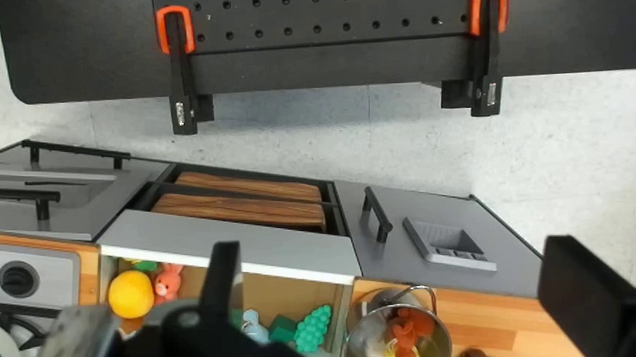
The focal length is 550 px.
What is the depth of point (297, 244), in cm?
78.3
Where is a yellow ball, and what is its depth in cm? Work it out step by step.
Pixel: (130, 287)
Endpoints: (131, 270), (131, 318)
Span in pixels = 318 − 270 = 48 px
Actual span ≈ 6.3 cm
Depth = focal length × actual span ÷ span in pixels = 550 × 6.3 ÷ 48 = 72.2 cm
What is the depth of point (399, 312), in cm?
69.6
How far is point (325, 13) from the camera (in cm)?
47.7
